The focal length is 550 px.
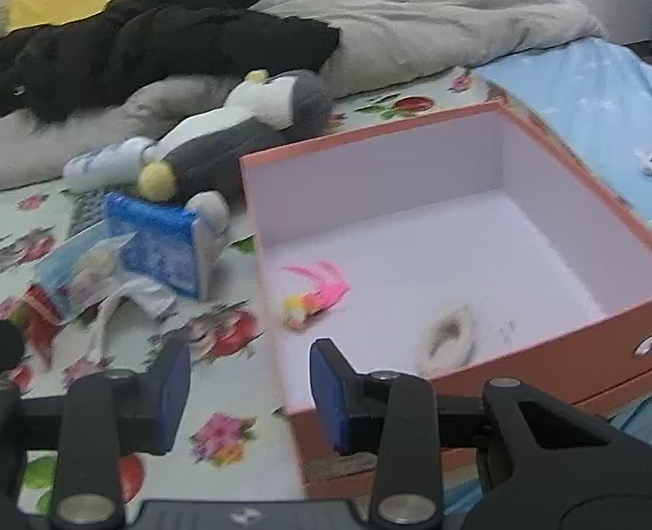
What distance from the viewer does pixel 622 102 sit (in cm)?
78.5

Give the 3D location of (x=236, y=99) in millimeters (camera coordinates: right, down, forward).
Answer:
(-121, -230, 729)

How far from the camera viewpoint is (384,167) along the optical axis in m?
0.61

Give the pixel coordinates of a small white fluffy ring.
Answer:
(450, 344)

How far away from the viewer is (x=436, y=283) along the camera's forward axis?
0.55 meters

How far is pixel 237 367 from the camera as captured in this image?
504 mm

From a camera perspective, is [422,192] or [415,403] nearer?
[415,403]

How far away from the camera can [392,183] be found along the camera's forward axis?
2.040 feet

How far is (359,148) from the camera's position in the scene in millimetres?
588

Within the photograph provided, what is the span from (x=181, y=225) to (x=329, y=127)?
385 millimetres

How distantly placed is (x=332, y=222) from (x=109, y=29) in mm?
636

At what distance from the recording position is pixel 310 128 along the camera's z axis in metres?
0.74

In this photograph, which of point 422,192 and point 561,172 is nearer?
point 561,172

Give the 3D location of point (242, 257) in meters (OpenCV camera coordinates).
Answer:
(-0.097, -0.009, 0.632)

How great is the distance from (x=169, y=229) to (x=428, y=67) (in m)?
0.60

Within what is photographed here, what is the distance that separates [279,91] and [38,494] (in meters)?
0.58

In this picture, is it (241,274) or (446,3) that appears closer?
(241,274)

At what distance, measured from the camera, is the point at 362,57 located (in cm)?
88.1

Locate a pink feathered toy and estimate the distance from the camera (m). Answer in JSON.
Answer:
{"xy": [314, 293], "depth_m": 0.559}
